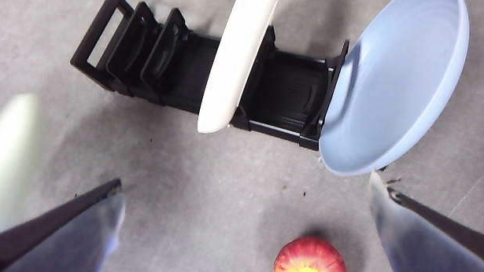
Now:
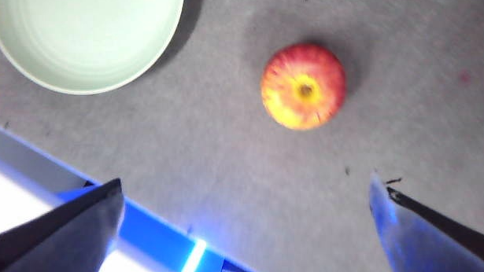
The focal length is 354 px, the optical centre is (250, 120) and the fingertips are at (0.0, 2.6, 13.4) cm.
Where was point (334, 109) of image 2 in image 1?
out of view
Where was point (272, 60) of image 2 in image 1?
[279, 255]
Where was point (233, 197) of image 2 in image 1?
out of view
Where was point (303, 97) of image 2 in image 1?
out of view
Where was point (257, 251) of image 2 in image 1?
out of view
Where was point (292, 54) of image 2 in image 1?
[294, 250]
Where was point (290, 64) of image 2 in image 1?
[294, 259]
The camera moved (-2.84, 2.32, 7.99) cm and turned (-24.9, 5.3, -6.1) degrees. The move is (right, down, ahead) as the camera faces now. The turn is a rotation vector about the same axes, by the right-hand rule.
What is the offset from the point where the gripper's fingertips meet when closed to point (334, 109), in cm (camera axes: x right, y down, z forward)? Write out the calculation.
Same point in image 1: out of view, so can't triangulate
Depth ≈ 28.1 cm
Right of the camera = (x − centre x) × depth / focal length = (334 − 250) × 28.1 / 354 = 6.7 cm
Down from the camera = (y − centre y) × depth / focal length = (109 − 120) × 28.1 / 354 = -0.9 cm
Offset = (right, down, depth) − fingertips = (6.7, -0.9, 28.1) − (0.0, 2.6, 13.4) = (6.7, -3.5, 14.7) cm
Between the fingers? no
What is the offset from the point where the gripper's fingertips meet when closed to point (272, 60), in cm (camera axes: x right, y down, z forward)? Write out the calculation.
Same point in image 1: (279, 255)
Lens distortion: small
Corrected for the turn = (279, 255) rotated by (24.9, -5.3, 6.1) degrees = (239, 96)
Parallax in y = 96 − 60 = 36 px
Pixels from centre = 96 − 120 = -24 px
Depth = (focal length × move down − pixels from centre × move ahead) / parallax = (354 × 2.32 − (-24) × 7.99) / 36 = (821.28 − (-191.76)) / 36 = 1013.04 / 36 = 28.1 cm
Right of the camera = (x − centre x) × depth / focal length = (272 − 250) × 28.1 / 354 = 1.7 cm
Down from the camera = (y − centre y) × depth / focal length = (60 − 120) × 28.1 / 354 = -4.8 cm
Offset = (right, down, depth) − fingertips = (1.7, -4.8, 28.1) − (0.0, 2.6, 13.4) = (1.7, -7.4, 14.7) cm
Between the fingers? no
